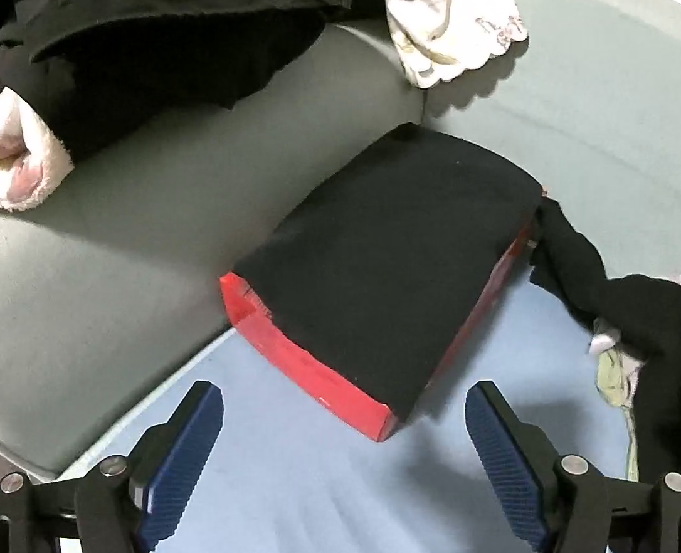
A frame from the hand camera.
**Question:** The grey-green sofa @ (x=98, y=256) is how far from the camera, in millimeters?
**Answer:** Approximately 282mm

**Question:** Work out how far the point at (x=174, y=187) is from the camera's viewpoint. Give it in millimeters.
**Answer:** Approximately 315mm

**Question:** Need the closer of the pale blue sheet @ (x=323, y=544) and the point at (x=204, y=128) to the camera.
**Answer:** The pale blue sheet @ (x=323, y=544)

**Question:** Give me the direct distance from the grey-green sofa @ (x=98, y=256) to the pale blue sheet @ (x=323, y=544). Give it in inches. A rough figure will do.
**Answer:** Approximately 11in

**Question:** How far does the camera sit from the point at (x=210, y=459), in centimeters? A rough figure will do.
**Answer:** Approximately 27cm

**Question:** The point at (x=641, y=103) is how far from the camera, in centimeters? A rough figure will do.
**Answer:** Approximately 29cm

